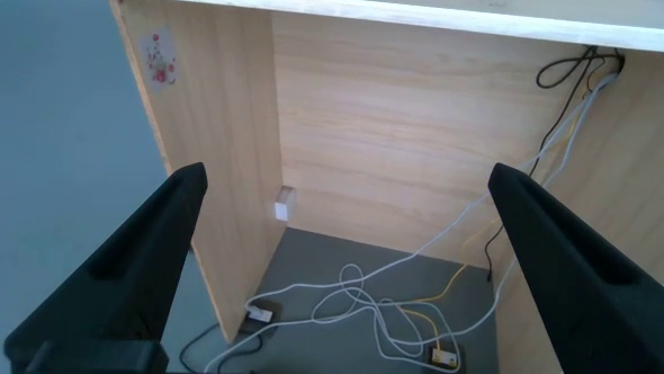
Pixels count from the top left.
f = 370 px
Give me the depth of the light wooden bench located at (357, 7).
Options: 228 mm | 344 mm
344 mm
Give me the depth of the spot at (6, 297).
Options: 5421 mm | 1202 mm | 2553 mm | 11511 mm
1202 mm
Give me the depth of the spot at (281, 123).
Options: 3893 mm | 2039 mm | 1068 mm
1068 mm
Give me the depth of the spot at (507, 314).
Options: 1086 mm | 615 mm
1086 mm
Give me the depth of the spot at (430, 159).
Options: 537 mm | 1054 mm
1054 mm
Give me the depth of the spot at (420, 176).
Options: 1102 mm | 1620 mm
1102 mm
